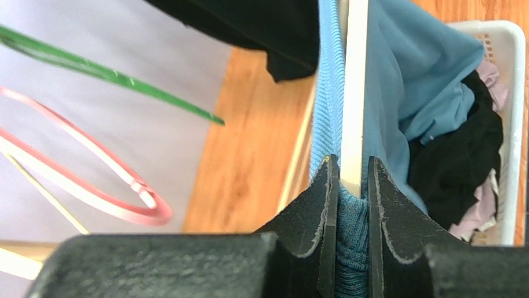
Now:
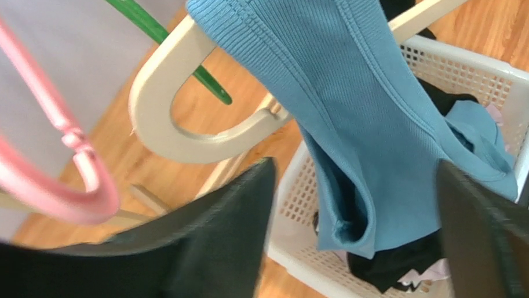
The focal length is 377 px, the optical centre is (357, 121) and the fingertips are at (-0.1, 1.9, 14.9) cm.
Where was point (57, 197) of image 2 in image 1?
[130, 210]
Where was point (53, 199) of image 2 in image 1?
[128, 210]
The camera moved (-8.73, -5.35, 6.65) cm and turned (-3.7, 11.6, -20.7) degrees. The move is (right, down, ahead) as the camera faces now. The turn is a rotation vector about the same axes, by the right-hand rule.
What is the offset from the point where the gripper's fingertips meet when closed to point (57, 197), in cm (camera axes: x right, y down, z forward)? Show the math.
Match in image 1: (130, 210)
Lens distortion: small
With the camera's turn undone = (130, 210) rotated by (3.7, -11.6, 20.7) degrees = (-3, 83)
Shift in y = 83 - 197 = -114 px
Pixels from centre = 83 - 121 = -38 px
Depth = (focal length * move down - pixels from centre * move ahead) / shift = (377 * (-5.35) - (-38) * 6.65) / (-114) = (-2016.95 - (-252.7)) / (-114) = -1764.25 / (-114) = 15.5 cm
Right of the camera: about -12.5 cm
Down from the camera: about 3.2 cm
From the fingertips = (right, down, depth) - fingertips = (-12.5, 3.2, 15.5) - (-0.1, 1.9, 14.9) = (-12.4, 1.3, 0.6) cm
Between the fingers? no
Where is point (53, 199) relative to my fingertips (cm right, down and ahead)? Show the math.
Match in image 1: (128, 210)
Lens distortion: small
With the camera's turn undone = (128, 210) rotated by (3.7, -11.6, 20.7) degrees = (-6, 83)
Shift in y = 83 - 199 = -116 px
Pixels from centre = 83 - 121 = -38 px
Depth = (focal length * move down - pixels from centre * move ahead) / shift = (377 * (-5.35) - (-38) * 6.65) / (-116) = (-2016.95 - (-252.7)) / (-116) = -1764.25 / (-116) = 15.2 cm
Right of the camera: about -12.4 cm
Down from the camera: about 3.2 cm
From the fingertips = (right, down, depth) - fingertips = (-12.4, 3.2, 15.2) - (-0.1, 1.9, 14.9) = (-12.3, 1.3, 0.3) cm
Between the fingers? no
